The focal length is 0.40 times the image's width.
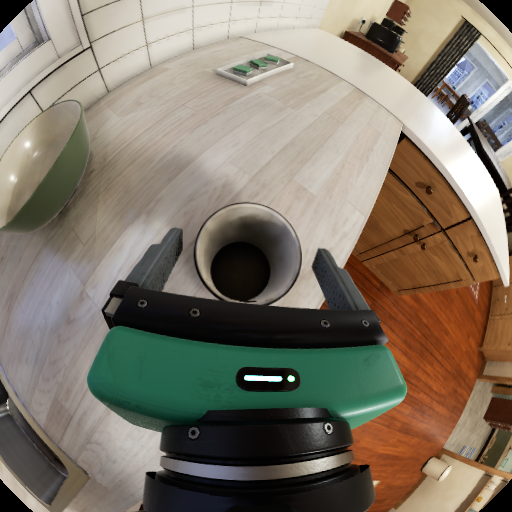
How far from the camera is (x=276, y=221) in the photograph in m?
0.162

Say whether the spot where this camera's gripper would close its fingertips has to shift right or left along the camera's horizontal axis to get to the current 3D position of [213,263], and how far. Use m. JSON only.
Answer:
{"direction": "left", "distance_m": 0.044}

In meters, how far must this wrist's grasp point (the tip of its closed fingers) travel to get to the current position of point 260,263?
0.073

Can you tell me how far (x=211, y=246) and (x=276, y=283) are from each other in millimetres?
70

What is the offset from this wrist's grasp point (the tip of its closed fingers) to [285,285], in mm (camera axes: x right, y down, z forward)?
(26, 28, -16)

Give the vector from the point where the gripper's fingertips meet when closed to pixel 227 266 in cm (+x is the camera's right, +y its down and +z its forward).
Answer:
(-2.8, 1.8, 6.5)

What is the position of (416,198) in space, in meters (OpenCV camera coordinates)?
(0.611, -0.219, 0.589)

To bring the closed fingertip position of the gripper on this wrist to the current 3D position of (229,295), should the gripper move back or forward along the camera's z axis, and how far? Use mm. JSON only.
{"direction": "forward", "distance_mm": 58}

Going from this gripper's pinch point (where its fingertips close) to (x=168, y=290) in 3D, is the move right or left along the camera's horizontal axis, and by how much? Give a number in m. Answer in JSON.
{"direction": "left", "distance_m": 0.097}

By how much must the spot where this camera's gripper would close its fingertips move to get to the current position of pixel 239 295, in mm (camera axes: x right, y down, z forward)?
(-14, 50, 59)

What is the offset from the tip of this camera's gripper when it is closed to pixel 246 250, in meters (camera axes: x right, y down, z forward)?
(-0.007, 0.000, 0.072)

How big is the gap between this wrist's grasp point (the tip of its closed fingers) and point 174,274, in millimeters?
112

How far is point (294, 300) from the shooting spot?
239mm

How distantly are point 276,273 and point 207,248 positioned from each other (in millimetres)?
73

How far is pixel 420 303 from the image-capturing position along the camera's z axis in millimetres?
1302

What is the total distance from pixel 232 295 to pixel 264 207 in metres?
0.111

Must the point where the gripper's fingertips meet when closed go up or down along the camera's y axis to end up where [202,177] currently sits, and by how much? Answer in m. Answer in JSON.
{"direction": "up", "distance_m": 0.101}

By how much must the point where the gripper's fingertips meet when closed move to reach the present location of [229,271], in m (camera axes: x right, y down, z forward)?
(-0.025, 0.024, 0.064)

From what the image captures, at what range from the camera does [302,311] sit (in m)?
0.080

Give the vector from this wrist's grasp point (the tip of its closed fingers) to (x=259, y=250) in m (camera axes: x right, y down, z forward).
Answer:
(0.008, 0.000, 0.075)
